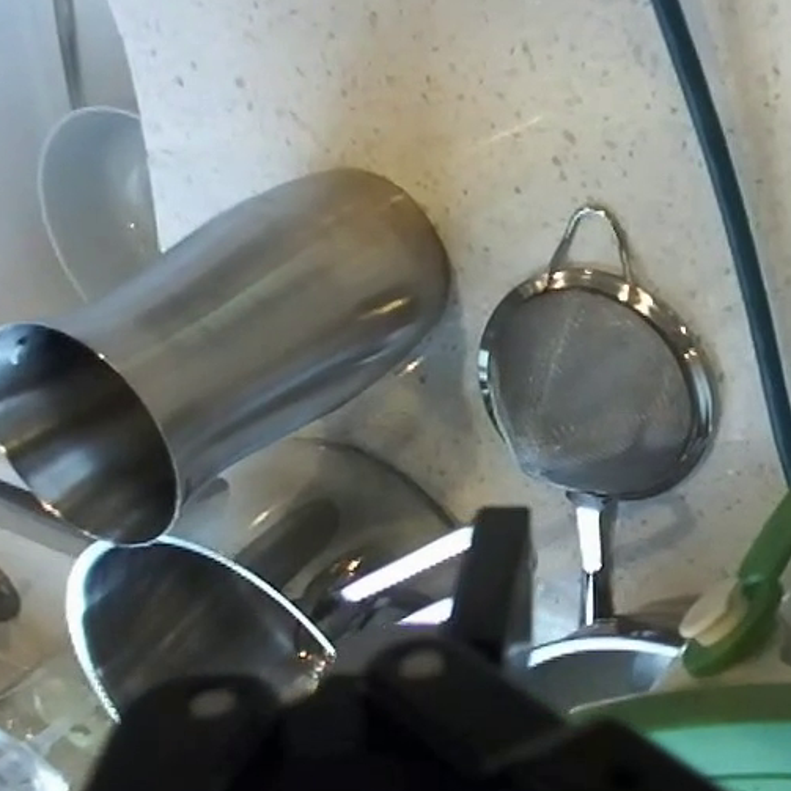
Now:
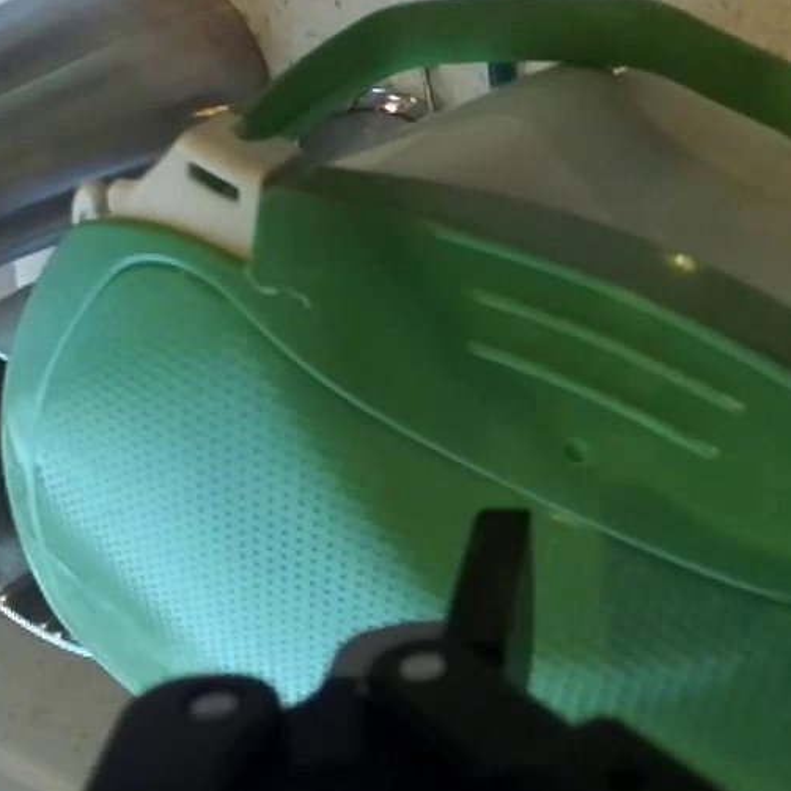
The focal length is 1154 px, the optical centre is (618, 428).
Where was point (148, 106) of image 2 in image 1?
[347, 304]
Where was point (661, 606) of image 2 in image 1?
out of view
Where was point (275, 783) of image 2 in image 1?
on the gripper
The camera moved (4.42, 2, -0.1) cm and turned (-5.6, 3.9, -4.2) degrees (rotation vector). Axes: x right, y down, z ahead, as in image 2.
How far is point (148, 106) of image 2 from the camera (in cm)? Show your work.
In image 1: (347, 304)
Lens distortion: small
Corrected for the turn = (347, 304) rotated by (5.6, -3.9, 4.2) degrees = (272, 162)
Disparity in x = 272 − 148 = 124 px
Pixels from centre = 272 − 618 = -346 px
Depth = (focal length × move right − pixels from centre × move ahead) / disparity = (1154 × 4.42 − (-346) × (-0.1)) / 124 = (5100.68 − 34.6) / 124 = 5066.08 / 124 = 40.9 cm
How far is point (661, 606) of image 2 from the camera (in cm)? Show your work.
In image 1: out of view, so can't triangulate
Depth ≈ 17.5 cm
